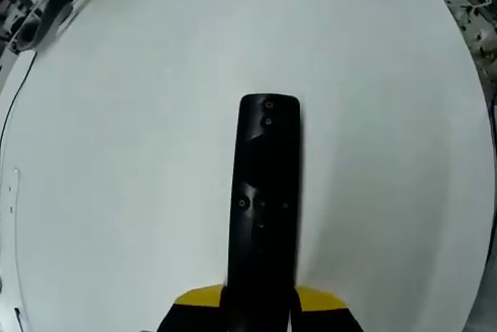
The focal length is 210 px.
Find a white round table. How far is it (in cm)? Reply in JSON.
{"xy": [130, 154], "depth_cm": 13.9}
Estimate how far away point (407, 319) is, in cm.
11.3
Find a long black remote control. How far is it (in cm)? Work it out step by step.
Location: (266, 210)
Endpoints: (231, 214), (298, 220)
Size in pixels = sqrt((298 - 231)^2 + (220 - 214)^2) = 67 px
Real size: about 3.6 cm
Depth = focal length * real size / size in pixels = 210 * 3.6 / 67 = 11.3 cm
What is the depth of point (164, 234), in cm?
13.0
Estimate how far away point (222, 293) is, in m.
0.093
